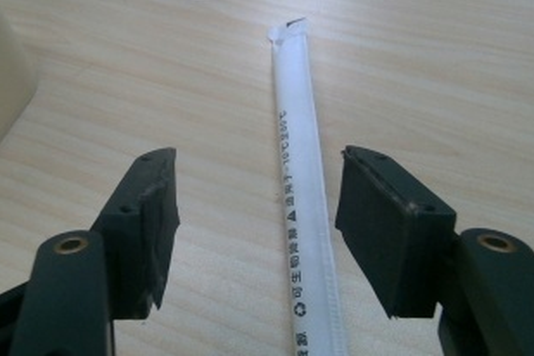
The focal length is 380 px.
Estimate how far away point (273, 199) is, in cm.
17.1
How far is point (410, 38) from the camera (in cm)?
22.3
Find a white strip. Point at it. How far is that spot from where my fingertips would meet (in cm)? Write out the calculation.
Where the fingertips would meet: pixel (253, 170), depth ≈ 11.2 cm
White strip: pixel (320, 329), depth ≈ 13.4 cm
Ahead = object depth - fingertip depth = 13.4 - 11.2 = 2.2 cm
Right of the fingertips ≈ 2.6 cm
Down from the fingertips ≈ 5.8 cm
Total distance = sqrt(ahead^2 + right^2 + down^2) = sqrt(2.2^2 + 2.6^2 + 5.8^2) = 6.7 cm
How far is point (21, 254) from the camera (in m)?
0.159
